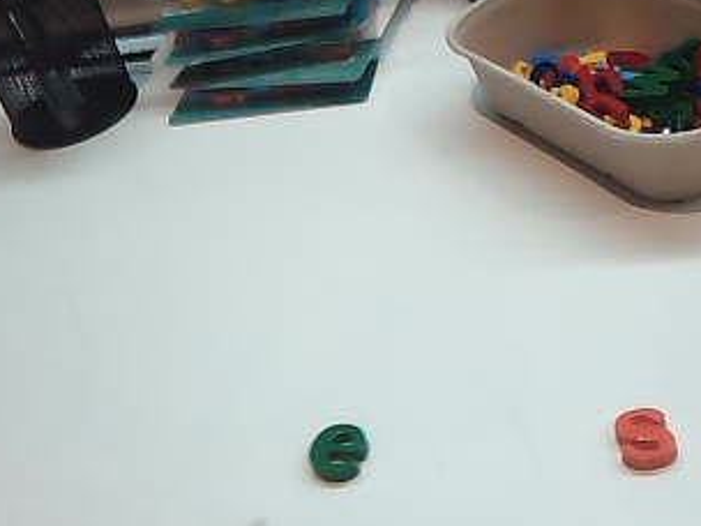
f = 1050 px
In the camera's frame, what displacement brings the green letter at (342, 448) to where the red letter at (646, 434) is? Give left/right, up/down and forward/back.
Right: 0.110m / up: 0.012m / back: 0.025m.
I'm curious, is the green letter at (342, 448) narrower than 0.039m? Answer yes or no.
Yes.
